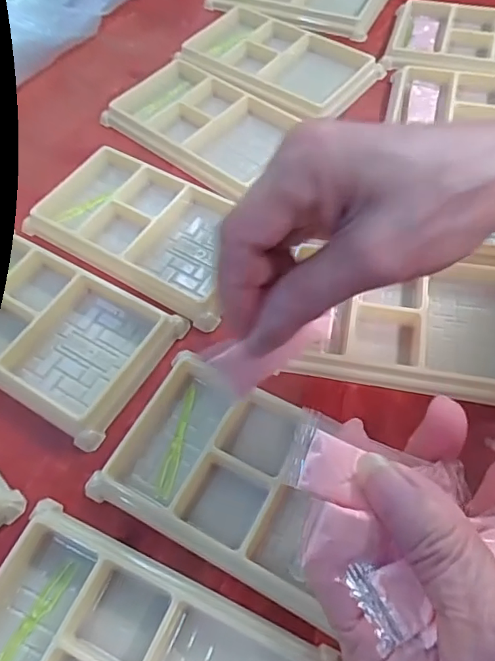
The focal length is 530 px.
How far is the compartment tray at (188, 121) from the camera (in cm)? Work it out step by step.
Edge pixels: (123, 92), (260, 173)
True size ≈ 10.6 cm
Apparent size = √((260 − 123)² + (173 − 92)²) = 159 px
Distance = focal length × true size ÷ apparent size = 530 × 10.6 ÷ 159 = 35.3 cm
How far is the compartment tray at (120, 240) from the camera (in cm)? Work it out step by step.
Edge pixels: (28, 214), (219, 322)
True size ≈ 12.8 cm
Apparent size = √((219 − 28)² + (322 − 214)²) = 219 px
Distance = focal length × true size ÷ apparent size = 530 × 12.8 ÷ 219 = 31.0 cm
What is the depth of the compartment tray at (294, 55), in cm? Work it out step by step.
Edge pixels: (196, 33), (360, 97)
True size ≈ 12.7 cm
Apparent size = √((360 − 196)² + (97 − 33)²) = 176 px
Distance = focal length × true size ÷ apparent size = 530 × 12.7 ÷ 176 = 38.2 cm
